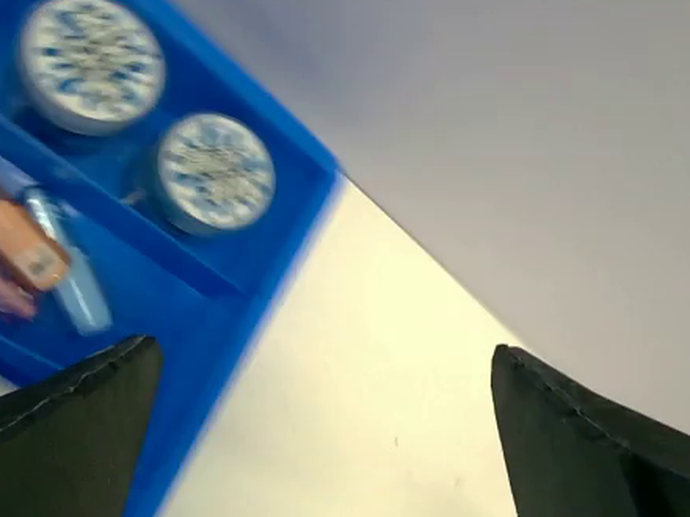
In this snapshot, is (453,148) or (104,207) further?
(453,148)

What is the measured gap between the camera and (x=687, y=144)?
306mm

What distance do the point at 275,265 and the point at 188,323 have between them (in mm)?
81

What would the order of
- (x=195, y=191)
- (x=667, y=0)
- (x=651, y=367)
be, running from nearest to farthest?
(x=667, y=0) → (x=195, y=191) → (x=651, y=367)

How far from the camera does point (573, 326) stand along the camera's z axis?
513 millimetres

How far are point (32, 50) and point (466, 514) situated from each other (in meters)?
0.470

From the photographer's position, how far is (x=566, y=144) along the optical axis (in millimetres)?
343

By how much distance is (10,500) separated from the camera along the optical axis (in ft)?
0.280

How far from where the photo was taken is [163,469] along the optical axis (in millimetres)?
290

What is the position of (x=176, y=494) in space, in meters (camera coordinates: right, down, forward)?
(-0.105, 0.147, 0.376)

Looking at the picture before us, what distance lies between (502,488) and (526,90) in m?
0.379

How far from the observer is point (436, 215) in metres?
0.461

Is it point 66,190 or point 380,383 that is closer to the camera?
point 66,190

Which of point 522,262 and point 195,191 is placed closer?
point 195,191

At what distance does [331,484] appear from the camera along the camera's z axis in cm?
44.4

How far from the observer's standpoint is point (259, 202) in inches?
13.36

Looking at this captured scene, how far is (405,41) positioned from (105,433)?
274 mm

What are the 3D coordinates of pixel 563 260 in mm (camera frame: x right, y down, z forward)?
(156, 2, 438)

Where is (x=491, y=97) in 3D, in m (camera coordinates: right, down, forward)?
(0.080, -0.087, 0.339)

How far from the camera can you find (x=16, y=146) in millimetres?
302

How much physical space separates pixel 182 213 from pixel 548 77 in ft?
0.646

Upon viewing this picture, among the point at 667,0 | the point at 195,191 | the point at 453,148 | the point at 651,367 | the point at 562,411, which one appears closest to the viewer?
the point at 562,411
